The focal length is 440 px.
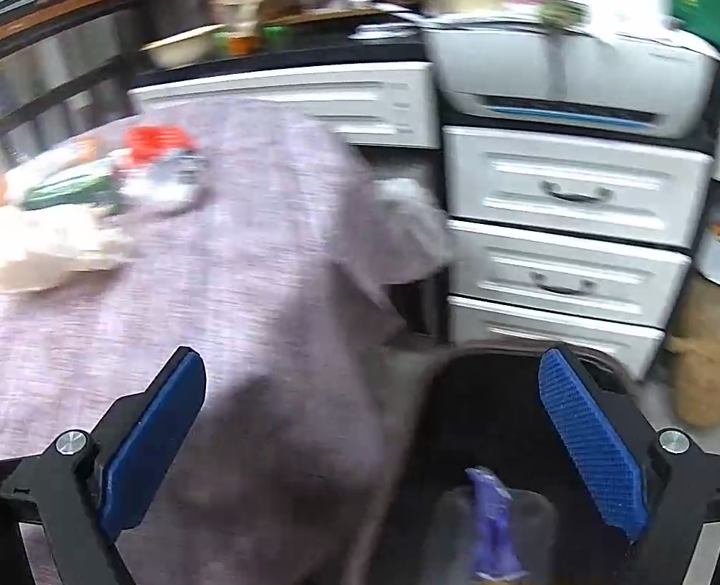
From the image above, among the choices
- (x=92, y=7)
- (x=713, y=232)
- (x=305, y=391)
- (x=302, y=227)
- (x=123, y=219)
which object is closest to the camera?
(x=305, y=391)

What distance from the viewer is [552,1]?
464 millimetres

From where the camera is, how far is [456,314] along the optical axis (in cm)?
90.7

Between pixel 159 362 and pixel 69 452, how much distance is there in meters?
0.167

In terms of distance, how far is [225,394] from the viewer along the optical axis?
0.697ft

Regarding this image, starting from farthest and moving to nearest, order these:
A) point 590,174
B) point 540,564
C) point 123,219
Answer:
point 590,174, point 540,564, point 123,219

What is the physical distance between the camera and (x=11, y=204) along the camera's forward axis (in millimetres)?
331

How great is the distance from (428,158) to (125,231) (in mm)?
536

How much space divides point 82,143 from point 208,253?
0.259 metres

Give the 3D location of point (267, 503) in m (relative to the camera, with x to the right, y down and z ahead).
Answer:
(-0.065, 0.150, 0.282)

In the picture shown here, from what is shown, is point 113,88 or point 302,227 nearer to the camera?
point 302,227

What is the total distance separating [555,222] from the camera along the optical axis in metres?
0.685

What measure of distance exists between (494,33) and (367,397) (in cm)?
48.3

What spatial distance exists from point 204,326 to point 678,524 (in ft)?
0.784

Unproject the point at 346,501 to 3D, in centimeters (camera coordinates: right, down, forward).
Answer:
(-1.3, 18.1, 35.2)

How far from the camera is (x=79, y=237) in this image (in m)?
0.269

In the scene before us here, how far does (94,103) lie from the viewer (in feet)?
4.515

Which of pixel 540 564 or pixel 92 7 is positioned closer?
pixel 540 564

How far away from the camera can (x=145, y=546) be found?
18.9 cm

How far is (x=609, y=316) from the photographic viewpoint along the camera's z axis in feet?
2.435

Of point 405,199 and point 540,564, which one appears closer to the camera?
point 540,564

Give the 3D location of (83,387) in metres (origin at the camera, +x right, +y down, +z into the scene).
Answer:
(-0.158, 0.060, 0.216)

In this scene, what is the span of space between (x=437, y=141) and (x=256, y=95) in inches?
14.45
